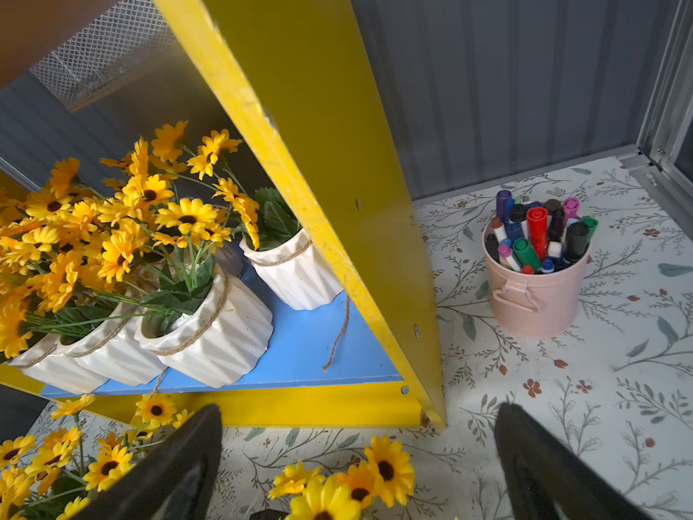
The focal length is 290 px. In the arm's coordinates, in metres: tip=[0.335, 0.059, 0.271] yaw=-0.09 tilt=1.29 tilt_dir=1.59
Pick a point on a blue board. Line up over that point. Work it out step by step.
Blue board: at (311, 355)
Going straight down, the gripper lands: below the image
Offset right in the image: about -0.097 m
Offset up in the image: about 0.100 m
Image right, in the arm's axes = (cos(yaw), sin(yaw)) = (cos(-0.09), sin(-0.09)) = (0.996, -0.090)
Image up, in the arm's axes = (-sin(yaw), cos(yaw)) = (0.090, 0.996)
Move = offset right * image right + offset up * image up = -0.097 * (0.996, -0.090) + 0.100 * (0.090, 0.996) = (-0.088, 0.108) m
Goal = tip + move = (0.335, 0.059) + (-0.088, 0.108) = (0.247, 0.167) m
Distance to move = sqrt((-0.088)^2 + 0.108^2) = 0.139 m
Lined up to begin with (within 0.02 m)? 0.139 >= 0.02, so no
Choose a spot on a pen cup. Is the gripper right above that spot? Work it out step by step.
Pen cup: at (536, 293)
Going straight down, the gripper lands: below the image
Offset right in the image: about 0.113 m
Offset up in the image: about 0.148 m
Image right, in the arm's axes = (cos(yaw), sin(yaw)) = (cos(-0.09), sin(-0.09)) = (0.996, -0.090)
Image up, in the arm's axes = (-sin(yaw), cos(yaw)) = (0.090, 0.996)
Move = offset right * image right + offset up * image up = 0.113 * (0.996, -0.090) + 0.148 * (0.090, 0.996) = (0.126, 0.137) m
Goal = tip + move = (0.335, 0.059) + (0.126, 0.137) = (0.461, 0.196) m
Distance to move = sqrt(0.126^2 + 0.137^2) = 0.186 m
Lined up (within 0.02 m)? 0.186 >= 0.02, so no
